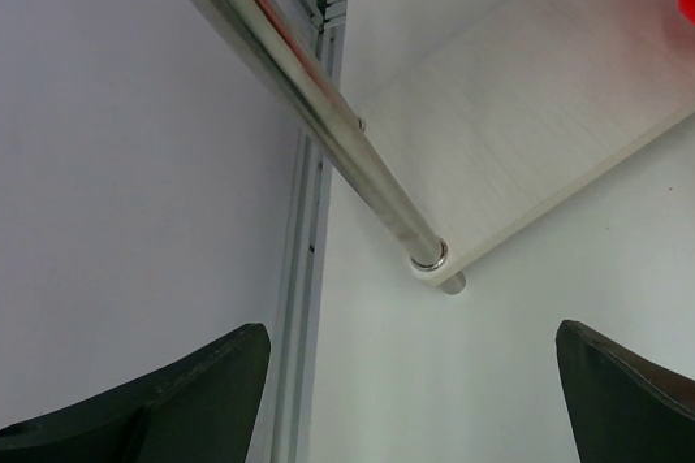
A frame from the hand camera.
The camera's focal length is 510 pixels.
> After a 230 mm push forward along its pointing axis, is the end effector still shy of the metal shelf leg @ 324,119?
no
> Does the extended centerline of the gripper come within 20 mm of the metal shelf leg @ 324,119?
no
